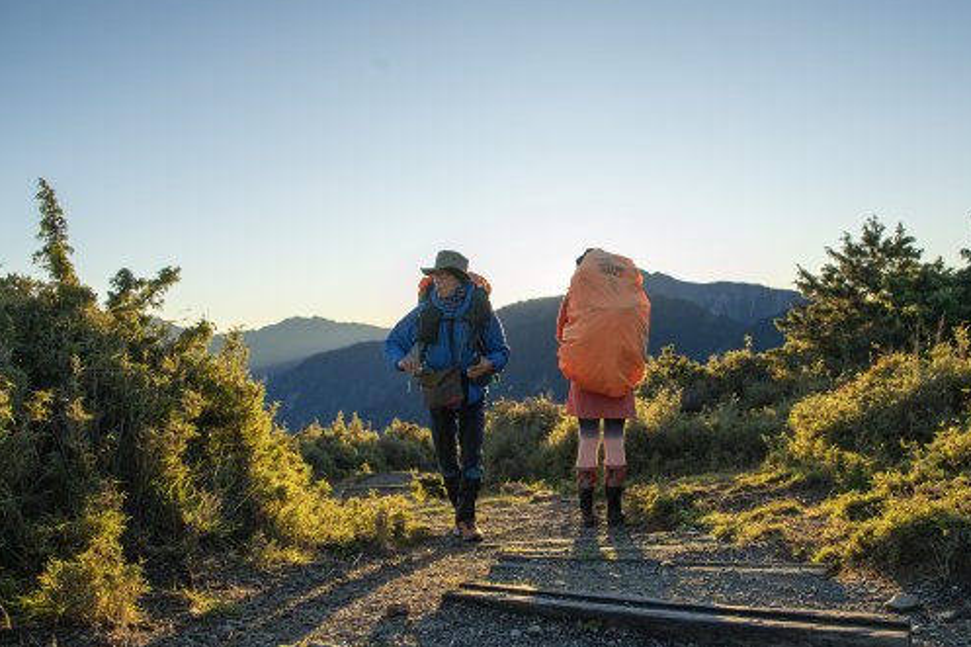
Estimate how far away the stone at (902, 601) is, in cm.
384.0
